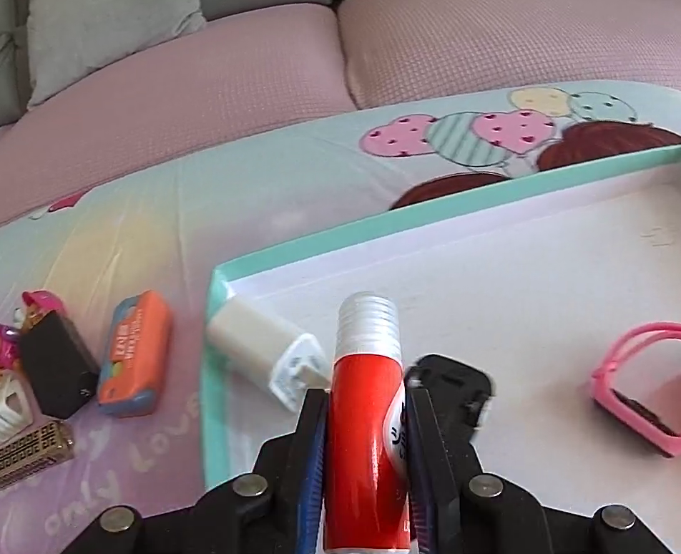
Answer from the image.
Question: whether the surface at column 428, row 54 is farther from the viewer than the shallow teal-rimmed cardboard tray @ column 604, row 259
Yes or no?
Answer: Yes

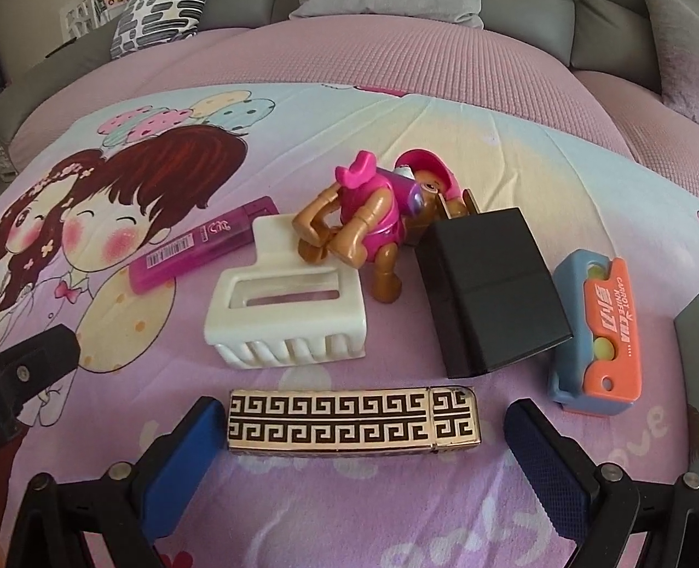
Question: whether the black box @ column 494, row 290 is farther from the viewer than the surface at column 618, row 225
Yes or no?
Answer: No

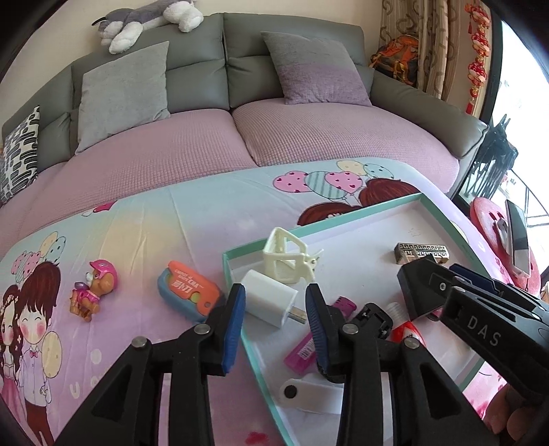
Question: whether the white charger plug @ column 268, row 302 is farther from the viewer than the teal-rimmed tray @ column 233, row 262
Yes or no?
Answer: No

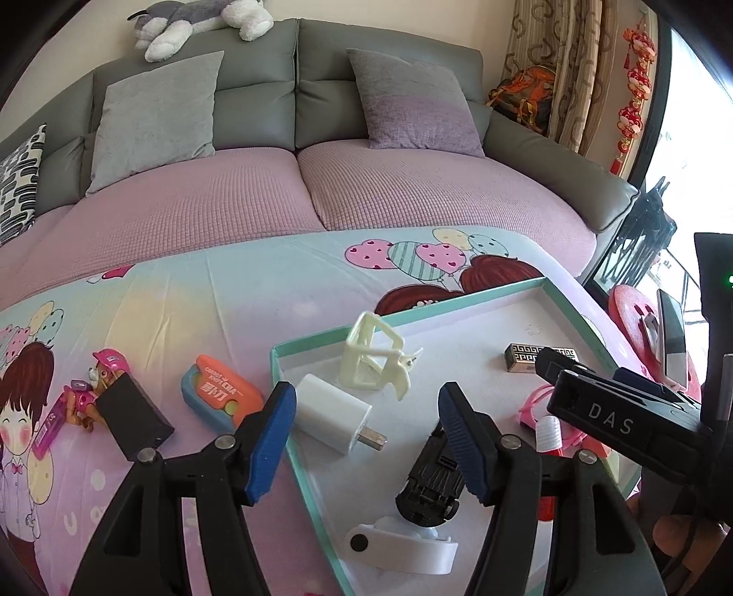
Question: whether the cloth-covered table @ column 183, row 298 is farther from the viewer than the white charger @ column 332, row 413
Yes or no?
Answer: Yes

